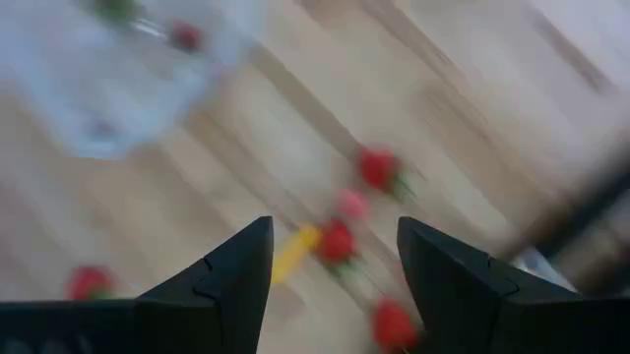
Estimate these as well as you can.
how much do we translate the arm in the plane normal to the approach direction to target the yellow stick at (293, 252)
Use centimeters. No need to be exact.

Left by 3 cm, then down by 10 cm

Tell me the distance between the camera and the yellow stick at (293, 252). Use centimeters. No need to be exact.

28 cm

